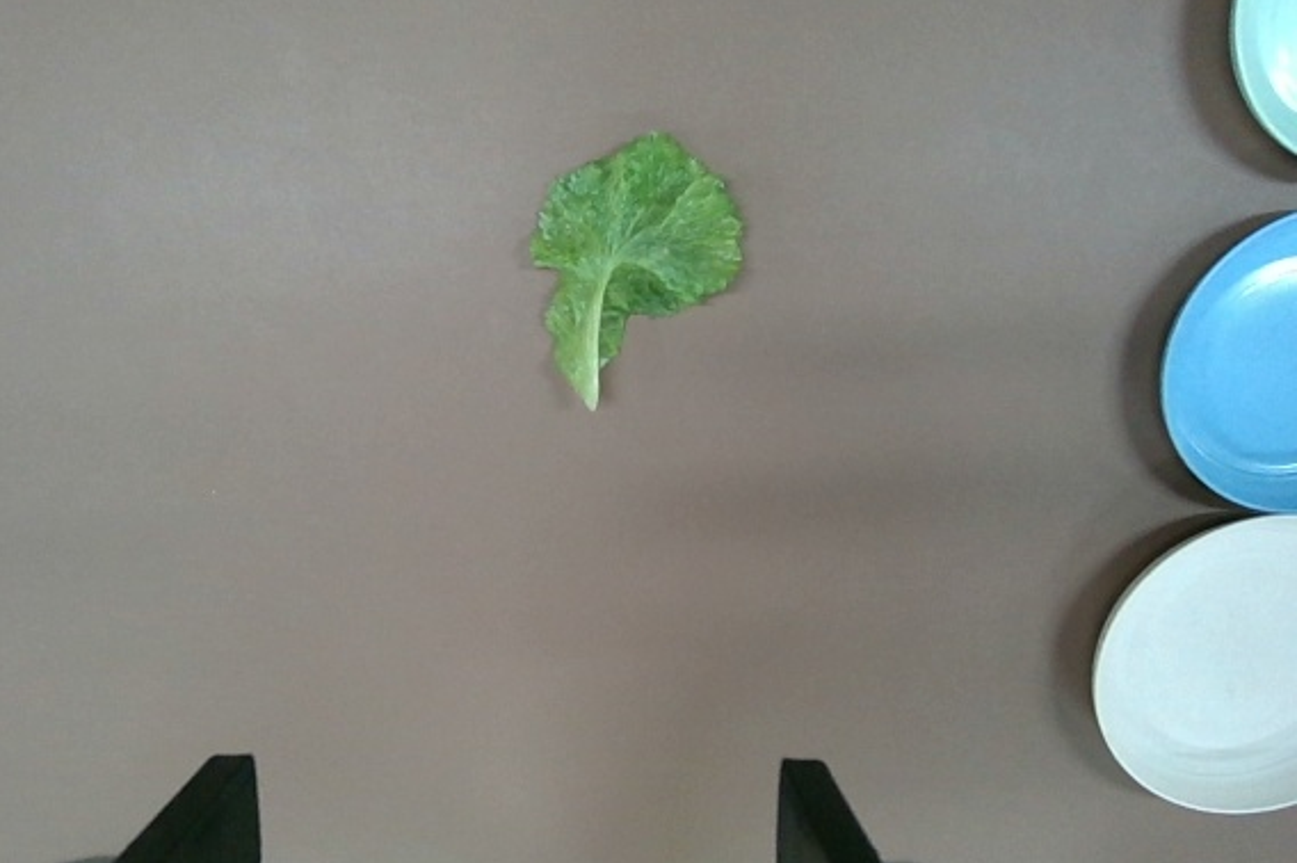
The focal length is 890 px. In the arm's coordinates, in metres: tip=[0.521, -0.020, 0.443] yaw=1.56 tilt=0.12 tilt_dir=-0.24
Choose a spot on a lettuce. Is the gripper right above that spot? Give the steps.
Lettuce: at (640, 227)
Going straight down, the gripper lands at: (576, 431)
Offset right in the picture ≈ 0.043 m
Offset up in the picture ≈ 0.132 m
Picture right, in the arm's axes = (cos(yaw), sin(yaw)) = (cos(1.56), sin(1.56)) = (0.011, 1.000)
Picture up, in the arm's axes = (-sin(yaw), cos(yaw)) = (-1.000, 0.011)
Move = offset right × picture right + offset up × picture up = 0.043 × (0.011, 1.000) + 0.132 × (-1.000, 0.011) = (-0.132, 0.044) m
New position = tip + move = (0.521, -0.020) + (-0.132, 0.044) = (0.389, 0.024) m
Distance to move = √((-0.132)² + 0.044²) = 0.139 m
Lined up (within 0.02 m)? 0.139 ≥ 0.02, so no
